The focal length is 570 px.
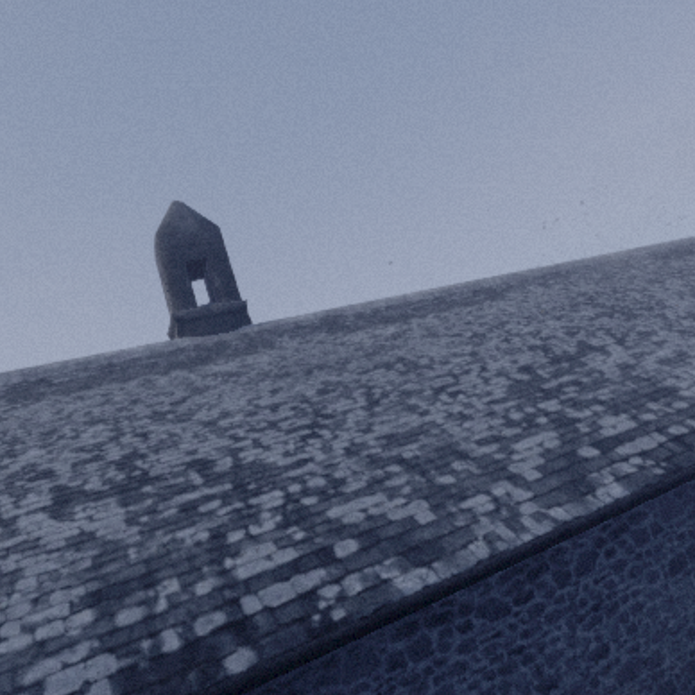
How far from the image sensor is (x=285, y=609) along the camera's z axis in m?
6.83

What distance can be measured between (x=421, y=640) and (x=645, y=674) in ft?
10.9

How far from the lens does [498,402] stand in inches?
436

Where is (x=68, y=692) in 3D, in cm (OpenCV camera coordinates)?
(-283, 351, 602)

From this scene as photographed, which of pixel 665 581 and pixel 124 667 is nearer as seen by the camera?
pixel 124 667

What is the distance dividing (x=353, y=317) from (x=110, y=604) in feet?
31.9

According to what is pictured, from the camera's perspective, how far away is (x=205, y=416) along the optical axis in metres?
11.0

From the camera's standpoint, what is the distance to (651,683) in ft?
25.2

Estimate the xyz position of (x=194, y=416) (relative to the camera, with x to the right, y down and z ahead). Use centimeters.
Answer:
(-290, 132, 1104)

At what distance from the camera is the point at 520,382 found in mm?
11762

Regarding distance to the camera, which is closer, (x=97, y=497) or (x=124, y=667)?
(x=124, y=667)

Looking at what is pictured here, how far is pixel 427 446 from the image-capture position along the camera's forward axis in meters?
9.83

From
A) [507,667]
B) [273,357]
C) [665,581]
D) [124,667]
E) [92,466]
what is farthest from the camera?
[273,357]

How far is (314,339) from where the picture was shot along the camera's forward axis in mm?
14510

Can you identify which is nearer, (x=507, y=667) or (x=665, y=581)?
(x=507, y=667)

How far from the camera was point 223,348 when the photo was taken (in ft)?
45.7

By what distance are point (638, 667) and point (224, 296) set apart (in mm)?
11491

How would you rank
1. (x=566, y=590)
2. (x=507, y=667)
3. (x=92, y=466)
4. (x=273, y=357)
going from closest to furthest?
(x=507, y=667), (x=566, y=590), (x=92, y=466), (x=273, y=357)

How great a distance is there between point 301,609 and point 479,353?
25.7 feet

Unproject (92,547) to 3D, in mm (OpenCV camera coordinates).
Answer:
(-3392, 2666, 7831)

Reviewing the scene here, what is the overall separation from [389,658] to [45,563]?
14.9ft

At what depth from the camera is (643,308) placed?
15.2 metres

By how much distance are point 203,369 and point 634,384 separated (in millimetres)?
9178
